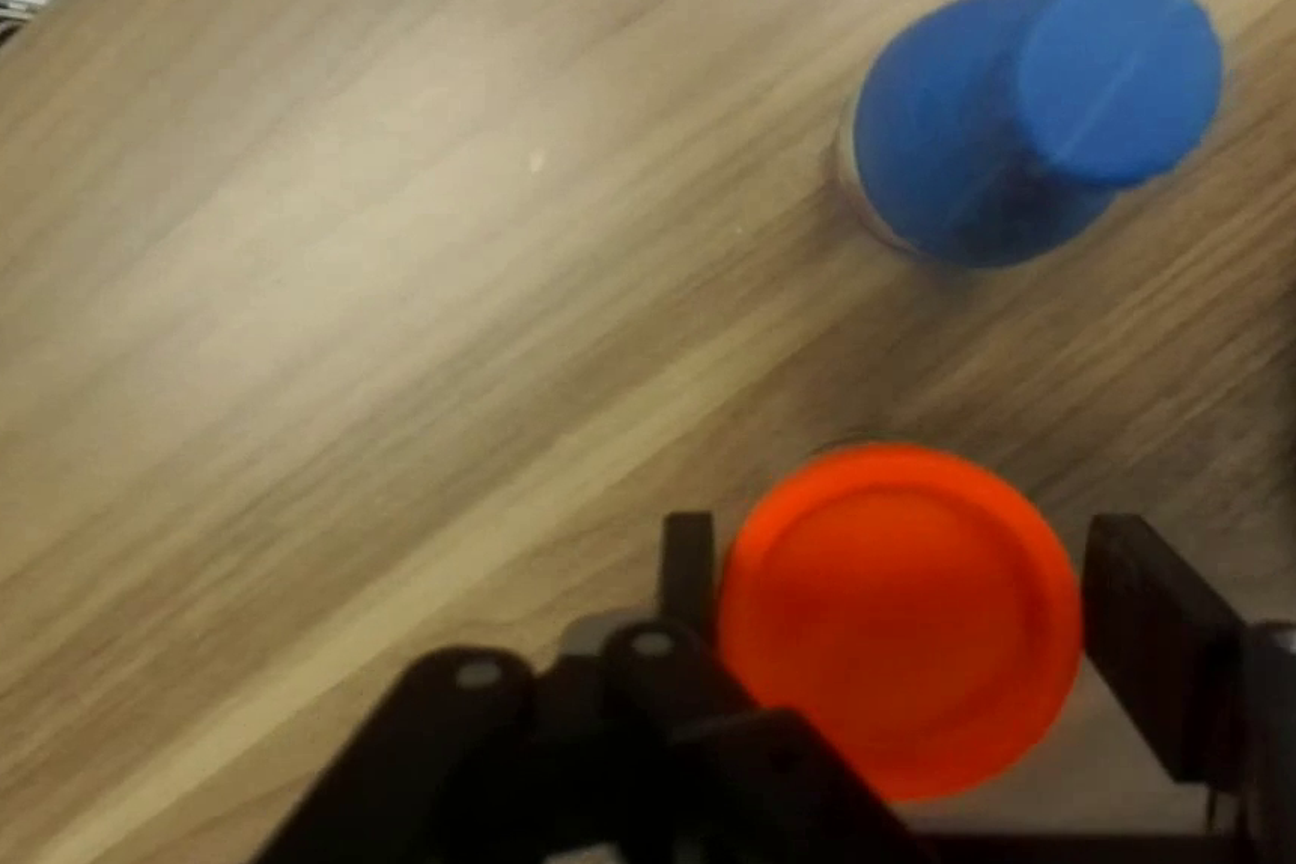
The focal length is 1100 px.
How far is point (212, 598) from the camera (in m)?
0.217
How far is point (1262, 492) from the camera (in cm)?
20.1
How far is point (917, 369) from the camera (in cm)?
20.1
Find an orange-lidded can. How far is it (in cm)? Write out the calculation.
Position in the image: (900, 629)
Edge pixels: (761, 497), (1053, 723)
Span in the image = √((1053 - 761)² + (723 - 497)²) = 369 px
Actual span ≈ 5.2 cm
Distance = focal length · actual span / span in the image = 1100 · 5.2 / 369 = 15.5 cm
